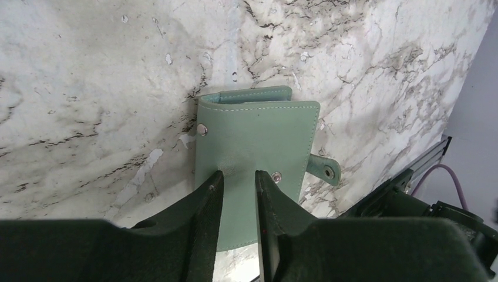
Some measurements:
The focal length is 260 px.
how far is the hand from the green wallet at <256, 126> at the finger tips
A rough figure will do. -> 0.03m
